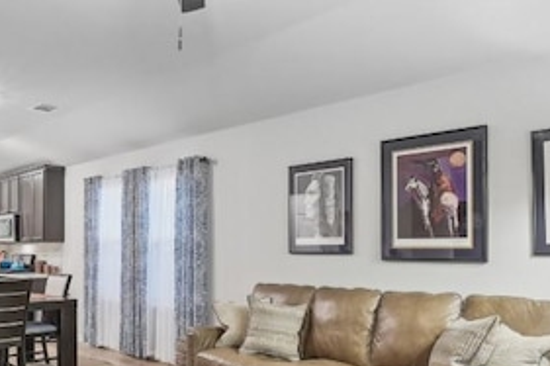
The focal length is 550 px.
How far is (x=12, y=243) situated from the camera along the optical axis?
27.4 feet

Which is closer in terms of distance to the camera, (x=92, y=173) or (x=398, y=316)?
(x=398, y=316)

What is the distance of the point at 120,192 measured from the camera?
675 centimetres

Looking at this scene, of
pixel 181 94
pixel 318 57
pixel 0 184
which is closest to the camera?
pixel 318 57

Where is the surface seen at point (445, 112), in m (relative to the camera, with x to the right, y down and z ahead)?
(1.16, -0.47, 4.26)

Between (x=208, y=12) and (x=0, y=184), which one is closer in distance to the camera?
(x=208, y=12)

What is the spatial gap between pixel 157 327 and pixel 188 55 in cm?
327

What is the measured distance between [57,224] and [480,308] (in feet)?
19.3

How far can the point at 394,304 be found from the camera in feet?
13.1

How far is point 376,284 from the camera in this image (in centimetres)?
447

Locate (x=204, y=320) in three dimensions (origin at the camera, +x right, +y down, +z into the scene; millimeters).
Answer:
(-743, 1422, 5483)

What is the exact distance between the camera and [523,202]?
12.7 ft

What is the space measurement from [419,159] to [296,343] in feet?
5.36

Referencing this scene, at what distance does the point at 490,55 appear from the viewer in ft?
12.9

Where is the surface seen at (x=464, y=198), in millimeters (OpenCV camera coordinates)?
(1270, 139, 4095)

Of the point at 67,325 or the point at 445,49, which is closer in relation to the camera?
the point at 445,49

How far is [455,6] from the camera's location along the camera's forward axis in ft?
11.5

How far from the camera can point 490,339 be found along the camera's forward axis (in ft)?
10.9

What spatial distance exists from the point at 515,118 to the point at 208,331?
8.85 feet

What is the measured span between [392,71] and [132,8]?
191 cm

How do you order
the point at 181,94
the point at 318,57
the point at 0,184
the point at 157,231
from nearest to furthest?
the point at 318,57
the point at 181,94
the point at 157,231
the point at 0,184

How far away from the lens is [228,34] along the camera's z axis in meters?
3.89

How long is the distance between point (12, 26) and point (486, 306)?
3.58 m
